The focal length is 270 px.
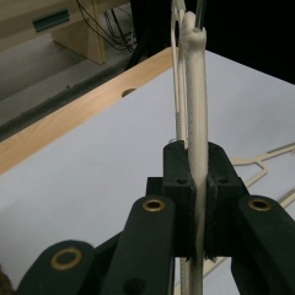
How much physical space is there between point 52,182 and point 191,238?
0.38 metres

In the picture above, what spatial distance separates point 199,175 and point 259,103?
51.4cm

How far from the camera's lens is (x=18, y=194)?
41.7 centimetres

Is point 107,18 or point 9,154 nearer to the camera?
point 9,154

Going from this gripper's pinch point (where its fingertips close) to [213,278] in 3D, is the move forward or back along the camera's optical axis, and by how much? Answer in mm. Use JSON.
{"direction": "forward", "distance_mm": 207}

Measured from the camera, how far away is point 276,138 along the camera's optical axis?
473mm

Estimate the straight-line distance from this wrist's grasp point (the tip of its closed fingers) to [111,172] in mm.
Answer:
336

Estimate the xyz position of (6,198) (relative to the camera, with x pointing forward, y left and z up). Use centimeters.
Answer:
(41.3, 21.2, -7.7)

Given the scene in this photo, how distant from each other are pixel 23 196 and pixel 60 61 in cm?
162.5

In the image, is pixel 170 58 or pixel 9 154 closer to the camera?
pixel 9 154

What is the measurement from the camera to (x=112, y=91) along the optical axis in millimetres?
620

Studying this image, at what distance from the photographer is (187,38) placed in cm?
8.4

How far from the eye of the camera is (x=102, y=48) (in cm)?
173.4

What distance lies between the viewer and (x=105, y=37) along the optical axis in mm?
1802

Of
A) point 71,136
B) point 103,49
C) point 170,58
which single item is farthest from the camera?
point 103,49

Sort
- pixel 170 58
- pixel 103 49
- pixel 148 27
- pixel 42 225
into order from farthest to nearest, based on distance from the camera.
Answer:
pixel 103 49, pixel 148 27, pixel 170 58, pixel 42 225

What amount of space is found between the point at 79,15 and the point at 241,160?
144.8 centimetres

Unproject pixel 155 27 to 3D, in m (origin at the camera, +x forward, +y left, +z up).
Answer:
(1.521, -0.047, 0.686)

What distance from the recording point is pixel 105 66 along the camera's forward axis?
1784 millimetres

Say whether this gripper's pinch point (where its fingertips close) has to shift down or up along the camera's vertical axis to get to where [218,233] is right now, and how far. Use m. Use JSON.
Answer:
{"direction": "down", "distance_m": 0.019}

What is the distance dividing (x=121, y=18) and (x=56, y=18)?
31.75 inches

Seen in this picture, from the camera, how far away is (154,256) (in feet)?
0.18

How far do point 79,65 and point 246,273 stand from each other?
1.89 meters

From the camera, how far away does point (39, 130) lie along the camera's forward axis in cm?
53.9

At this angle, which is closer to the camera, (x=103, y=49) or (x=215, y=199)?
(x=215, y=199)

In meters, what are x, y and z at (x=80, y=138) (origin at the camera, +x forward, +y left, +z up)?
(0.493, 0.121, 0.017)

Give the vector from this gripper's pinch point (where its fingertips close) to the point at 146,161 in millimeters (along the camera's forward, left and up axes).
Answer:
(337, 17, -16)
